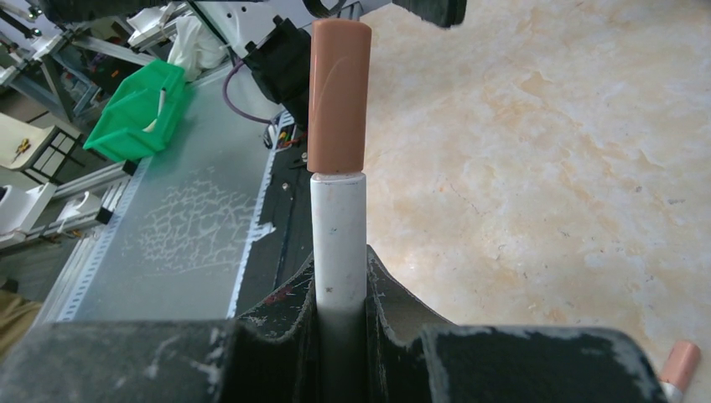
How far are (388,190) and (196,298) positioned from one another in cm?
28.4

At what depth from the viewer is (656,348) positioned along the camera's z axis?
0.787 ft

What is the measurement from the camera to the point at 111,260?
0.613m

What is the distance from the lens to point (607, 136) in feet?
1.093

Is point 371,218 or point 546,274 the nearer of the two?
point 546,274

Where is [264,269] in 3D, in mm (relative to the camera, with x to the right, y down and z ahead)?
(-110, 78, 437)

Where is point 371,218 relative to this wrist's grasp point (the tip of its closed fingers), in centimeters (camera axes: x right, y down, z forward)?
(2.2, -0.4, 26.2)

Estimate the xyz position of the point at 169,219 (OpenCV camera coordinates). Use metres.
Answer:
(-0.307, 0.026, 0.595)

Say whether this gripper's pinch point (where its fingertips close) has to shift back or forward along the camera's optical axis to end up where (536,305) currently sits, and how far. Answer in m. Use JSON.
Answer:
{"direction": "forward", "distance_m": 0.138}

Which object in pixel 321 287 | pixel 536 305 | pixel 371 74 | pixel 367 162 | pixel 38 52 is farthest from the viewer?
pixel 38 52

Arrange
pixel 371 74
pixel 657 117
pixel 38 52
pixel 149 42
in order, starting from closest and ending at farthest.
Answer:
1. pixel 657 117
2. pixel 371 74
3. pixel 149 42
4. pixel 38 52

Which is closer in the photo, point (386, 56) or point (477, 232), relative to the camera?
point (477, 232)

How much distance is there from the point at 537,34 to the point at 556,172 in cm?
21.0

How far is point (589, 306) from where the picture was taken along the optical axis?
0.270 m

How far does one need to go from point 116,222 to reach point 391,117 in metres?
0.554

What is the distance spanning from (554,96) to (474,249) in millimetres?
192

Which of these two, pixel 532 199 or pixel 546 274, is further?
pixel 532 199

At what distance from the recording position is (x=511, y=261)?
1.032ft

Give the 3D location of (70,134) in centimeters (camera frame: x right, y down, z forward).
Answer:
(-244.9, -59.3, 307.2)

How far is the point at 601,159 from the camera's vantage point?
325 millimetres

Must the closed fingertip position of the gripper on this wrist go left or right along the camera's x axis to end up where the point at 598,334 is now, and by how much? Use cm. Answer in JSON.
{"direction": "right", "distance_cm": 2.8}

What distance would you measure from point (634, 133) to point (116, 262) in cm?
72.6

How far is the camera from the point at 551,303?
0.928 feet

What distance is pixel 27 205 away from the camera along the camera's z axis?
810mm

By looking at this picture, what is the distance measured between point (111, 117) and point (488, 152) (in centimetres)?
81.3

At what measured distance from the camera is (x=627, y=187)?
30.1cm

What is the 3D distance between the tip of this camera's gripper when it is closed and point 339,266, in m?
0.063
